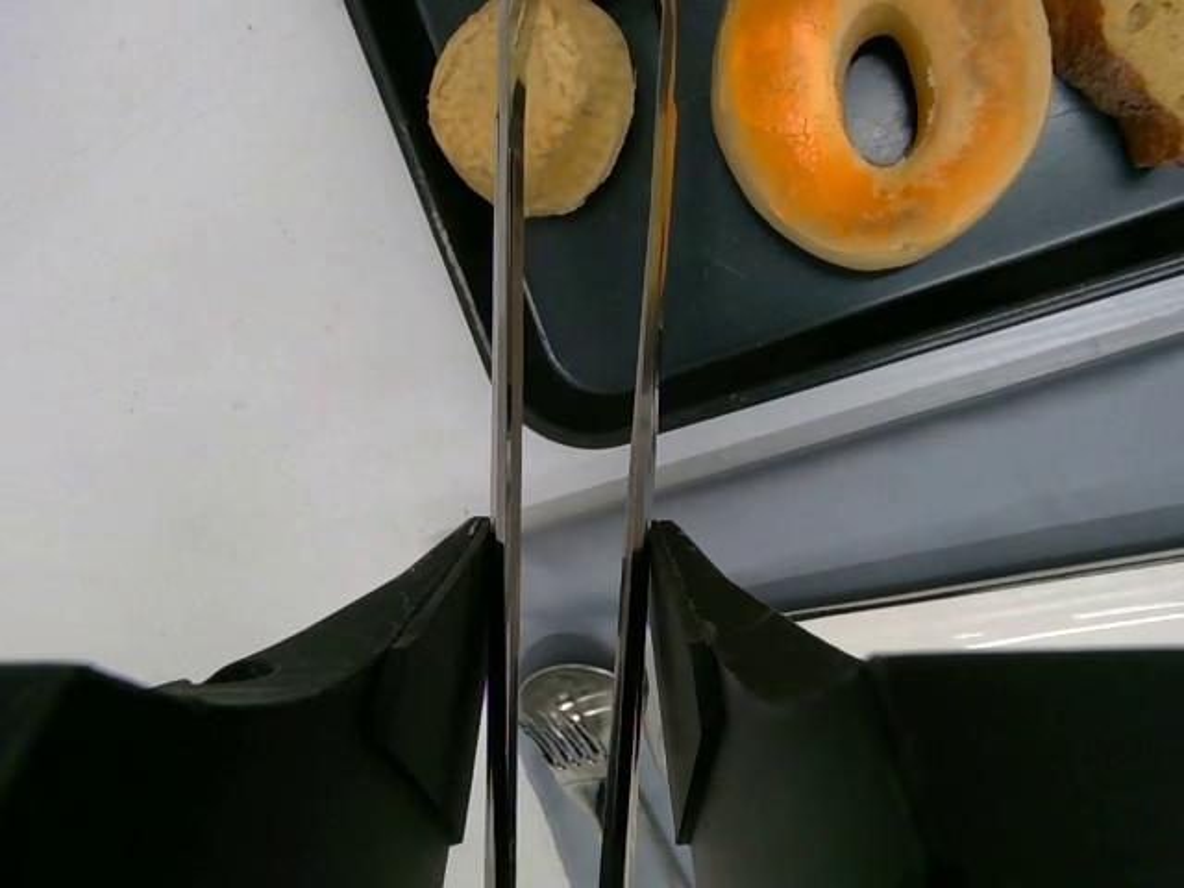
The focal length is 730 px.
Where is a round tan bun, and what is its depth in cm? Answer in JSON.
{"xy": [981, 56], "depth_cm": 17.6}
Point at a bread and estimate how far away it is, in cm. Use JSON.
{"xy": [1116, 47], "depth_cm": 17.9}
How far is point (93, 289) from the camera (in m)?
0.33
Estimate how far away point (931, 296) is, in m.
0.22
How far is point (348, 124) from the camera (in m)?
0.27
